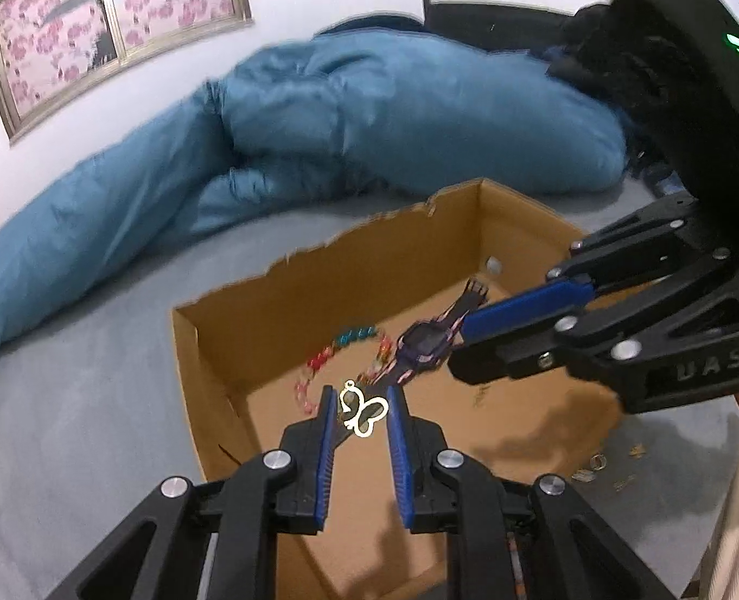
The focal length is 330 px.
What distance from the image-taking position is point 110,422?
25.7 cm

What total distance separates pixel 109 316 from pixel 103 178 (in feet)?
0.69

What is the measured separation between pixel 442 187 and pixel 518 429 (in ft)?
1.13

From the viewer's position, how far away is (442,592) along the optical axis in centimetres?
14.7

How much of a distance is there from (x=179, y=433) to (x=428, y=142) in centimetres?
42.5

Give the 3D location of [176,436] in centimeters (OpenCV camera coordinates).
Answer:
(-17.5, 12.3, 24.8)

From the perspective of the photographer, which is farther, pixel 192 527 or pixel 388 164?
pixel 388 164

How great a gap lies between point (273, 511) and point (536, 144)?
1.564ft

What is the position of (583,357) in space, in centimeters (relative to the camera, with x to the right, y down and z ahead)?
(5.9, 1.5, 7.7)

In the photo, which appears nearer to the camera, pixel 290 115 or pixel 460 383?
pixel 460 383

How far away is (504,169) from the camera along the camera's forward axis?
1.364ft

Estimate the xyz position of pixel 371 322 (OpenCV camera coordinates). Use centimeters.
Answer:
(0.2, 2.2, 32.2)

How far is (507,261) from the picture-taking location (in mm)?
318

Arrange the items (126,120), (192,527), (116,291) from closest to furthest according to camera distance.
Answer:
1. (192,527)
2. (116,291)
3. (126,120)

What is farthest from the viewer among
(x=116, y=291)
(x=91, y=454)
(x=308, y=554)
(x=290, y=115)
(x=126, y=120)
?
(x=126, y=120)

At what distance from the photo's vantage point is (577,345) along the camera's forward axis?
0.08 metres

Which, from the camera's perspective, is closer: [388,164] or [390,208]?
[388,164]

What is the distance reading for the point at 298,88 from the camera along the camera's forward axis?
0.37 metres

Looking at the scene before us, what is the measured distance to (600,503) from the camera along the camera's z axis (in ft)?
0.55

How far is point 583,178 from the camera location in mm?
424

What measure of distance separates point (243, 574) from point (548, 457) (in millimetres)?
240

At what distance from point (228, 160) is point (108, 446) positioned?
476 mm

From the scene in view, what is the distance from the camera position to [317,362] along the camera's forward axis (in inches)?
11.57
